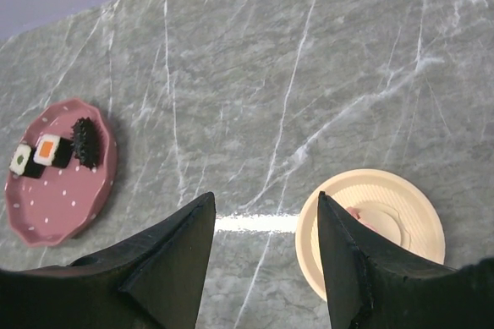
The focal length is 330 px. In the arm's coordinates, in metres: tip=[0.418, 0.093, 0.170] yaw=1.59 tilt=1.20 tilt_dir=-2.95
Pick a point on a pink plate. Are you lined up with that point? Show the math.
Pink plate: pixel (51, 206)
Where the gripper would land if it went straight down: (346, 229)
Error right in the image ≈ -0.382 m
Error up in the image ≈ 0.038 m
Image right, in the arm's axes = (cos(yaw), sin(yaw)) = (cos(1.59), sin(1.59)) = (-0.019, 1.000)
Image up, in the arm's axes = (-sin(yaw), cos(yaw)) = (-1.000, -0.019)
Move = error right * image right + error up * image up = -0.382 * (-0.019, 1.000) + 0.038 * (-1.000, -0.019) = (-0.031, -0.383) m
Target = tip + move = (0.418, 0.093) + (-0.031, -0.383) = (0.387, -0.290) m
Distance to move = sqrt((-0.031)^2 + (-0.383)^2) = 0.384 m
Lined up (within 0.02 m)? 0.384 >= 0.02, so no
